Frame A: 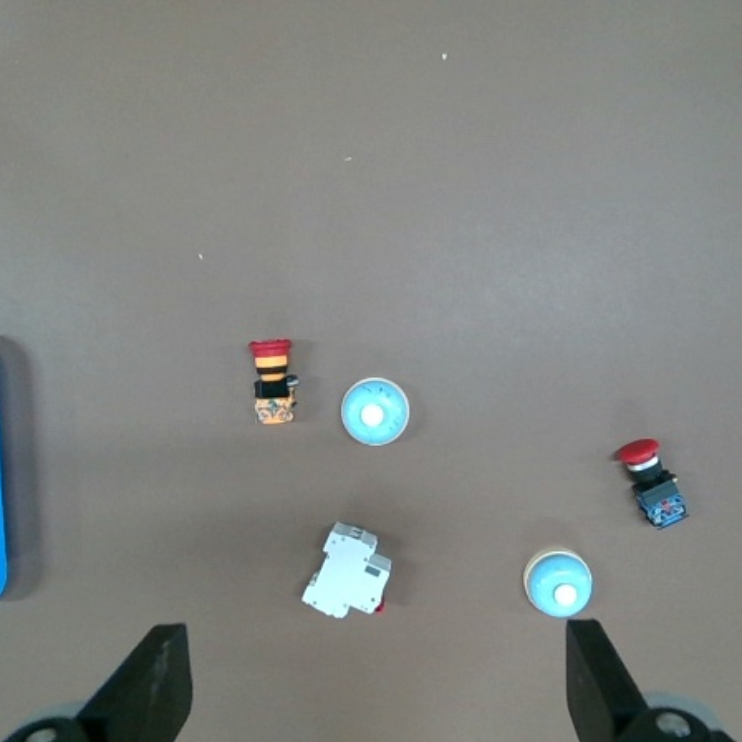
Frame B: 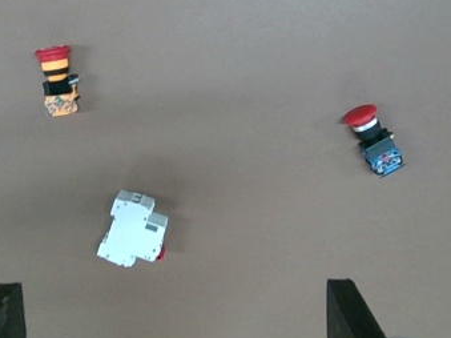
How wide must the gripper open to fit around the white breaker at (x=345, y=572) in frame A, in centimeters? around 6 centimetres
